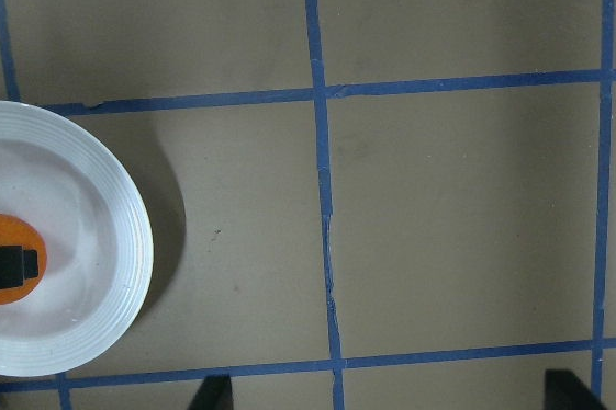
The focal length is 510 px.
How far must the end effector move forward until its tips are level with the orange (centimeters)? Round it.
The orange is 24cm ahead.
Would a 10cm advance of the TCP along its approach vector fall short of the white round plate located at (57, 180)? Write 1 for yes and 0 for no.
1
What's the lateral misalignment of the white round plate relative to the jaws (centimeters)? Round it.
Estimate: 25cm left.
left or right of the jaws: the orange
My answer: left.
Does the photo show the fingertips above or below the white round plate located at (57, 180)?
The fingertips appear below the white round plate located at (57, 180) in the photo.
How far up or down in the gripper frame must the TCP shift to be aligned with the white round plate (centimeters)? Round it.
Target offset 4cm up.
